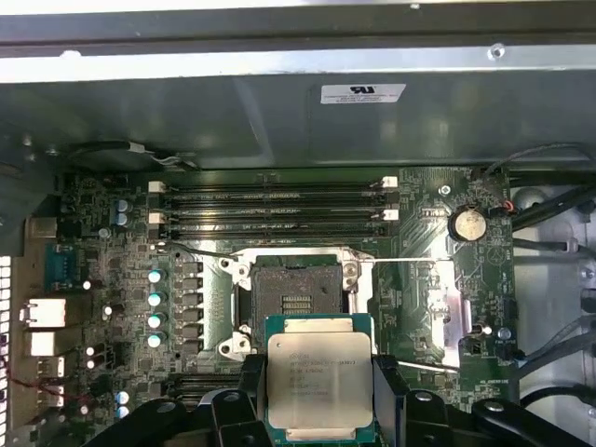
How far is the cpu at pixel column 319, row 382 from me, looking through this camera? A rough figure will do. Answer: 15cm
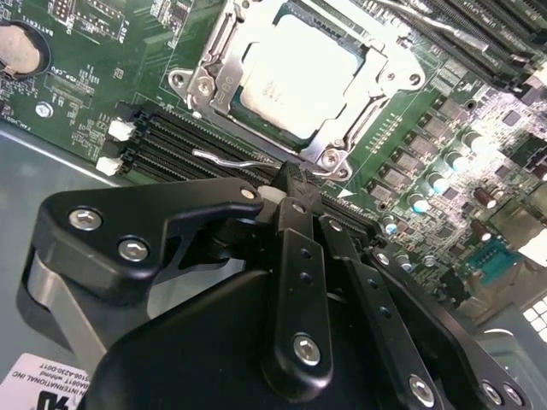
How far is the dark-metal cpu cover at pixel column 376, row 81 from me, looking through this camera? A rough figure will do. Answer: 15cm
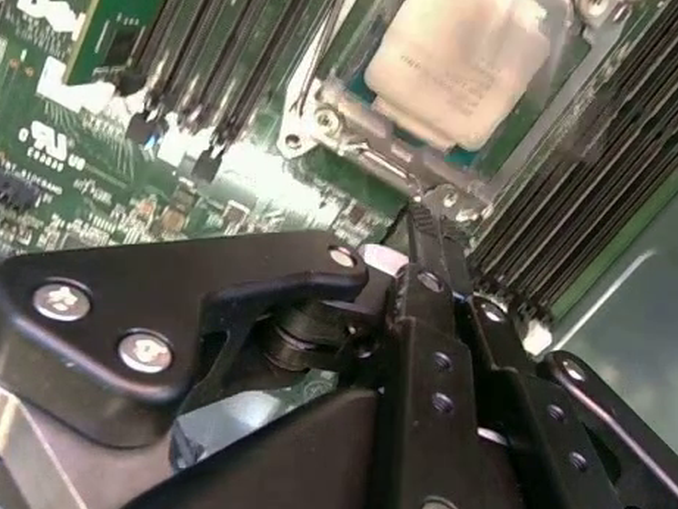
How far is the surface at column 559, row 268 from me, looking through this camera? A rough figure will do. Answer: 20cm
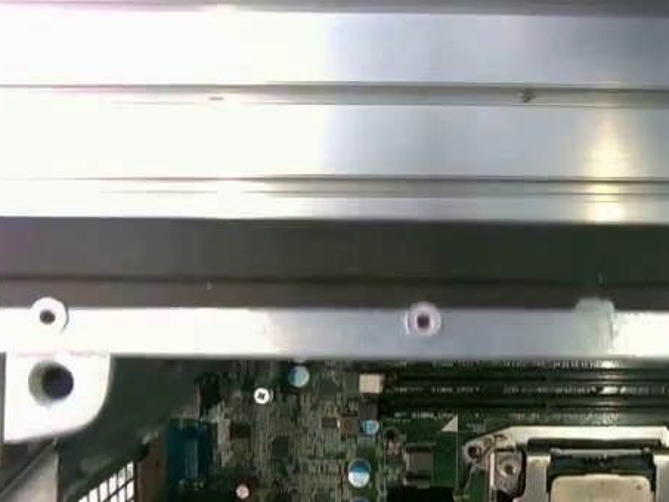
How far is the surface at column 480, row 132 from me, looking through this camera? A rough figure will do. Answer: 25cm
